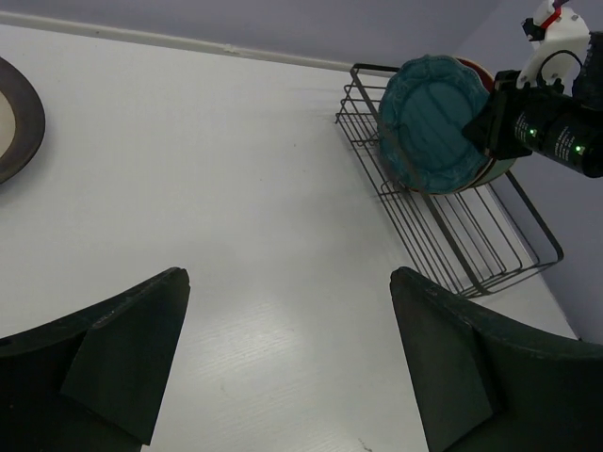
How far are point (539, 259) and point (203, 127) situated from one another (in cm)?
72.1

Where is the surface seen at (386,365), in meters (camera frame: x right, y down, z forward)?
(0.107, 0.173, 0.474)

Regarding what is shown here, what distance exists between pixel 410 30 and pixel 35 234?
77.3 centimetres

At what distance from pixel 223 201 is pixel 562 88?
41.6 cm

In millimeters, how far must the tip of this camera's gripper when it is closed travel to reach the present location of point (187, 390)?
275

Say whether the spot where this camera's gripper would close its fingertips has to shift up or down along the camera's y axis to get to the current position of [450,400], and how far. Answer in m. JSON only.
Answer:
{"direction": "down", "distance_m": 0.027}

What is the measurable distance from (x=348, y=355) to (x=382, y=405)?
2.83 inches

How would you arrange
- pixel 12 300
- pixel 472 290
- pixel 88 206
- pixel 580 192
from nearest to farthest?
1. pixel 12 300
2. pixel 88 206
3. pixel 472 290
4. pixel 580 192

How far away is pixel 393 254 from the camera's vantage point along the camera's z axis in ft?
1.880

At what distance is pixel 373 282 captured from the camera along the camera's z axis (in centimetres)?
53.0

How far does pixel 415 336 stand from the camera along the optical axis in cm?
12.2

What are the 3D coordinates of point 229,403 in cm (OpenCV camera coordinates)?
(-7.6, 17.4, 37.1)

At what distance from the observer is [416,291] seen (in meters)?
0.120

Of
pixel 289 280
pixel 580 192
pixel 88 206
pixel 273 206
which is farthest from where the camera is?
pixel 580 192

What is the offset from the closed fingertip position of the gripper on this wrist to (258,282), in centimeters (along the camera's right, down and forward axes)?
(-5.0, 4.5, 30.0)

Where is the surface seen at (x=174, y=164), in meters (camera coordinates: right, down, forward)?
(-0.167, -0.087, 0.473)

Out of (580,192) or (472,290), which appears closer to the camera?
(472,290)

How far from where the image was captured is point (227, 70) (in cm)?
60.5

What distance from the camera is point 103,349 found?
0.284ft

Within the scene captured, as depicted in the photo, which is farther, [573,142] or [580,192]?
[580,192]

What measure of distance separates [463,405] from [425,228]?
578 millimetres

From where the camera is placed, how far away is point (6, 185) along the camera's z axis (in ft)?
1.223

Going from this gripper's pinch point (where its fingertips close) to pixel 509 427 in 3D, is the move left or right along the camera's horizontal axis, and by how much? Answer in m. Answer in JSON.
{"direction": "right", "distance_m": 0.045}

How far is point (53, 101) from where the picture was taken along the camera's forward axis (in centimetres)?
43.9

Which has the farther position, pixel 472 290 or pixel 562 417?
pixel 472 290

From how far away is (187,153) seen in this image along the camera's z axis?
19.31 inches

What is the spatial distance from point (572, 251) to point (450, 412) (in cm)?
80.8
